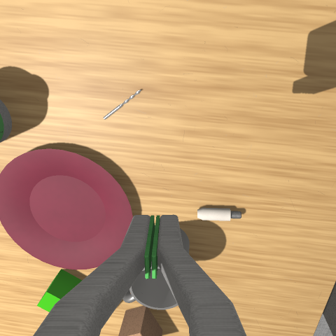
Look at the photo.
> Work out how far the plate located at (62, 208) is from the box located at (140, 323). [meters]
About 0.204 meters
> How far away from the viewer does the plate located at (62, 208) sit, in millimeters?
About 377 millimeters
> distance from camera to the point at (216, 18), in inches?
About 10.7 inches
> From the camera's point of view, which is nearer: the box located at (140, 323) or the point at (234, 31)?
The point at (234, 31)
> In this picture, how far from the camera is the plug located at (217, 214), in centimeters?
About 34.2 centimeters
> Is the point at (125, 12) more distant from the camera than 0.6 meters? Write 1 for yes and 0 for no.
0
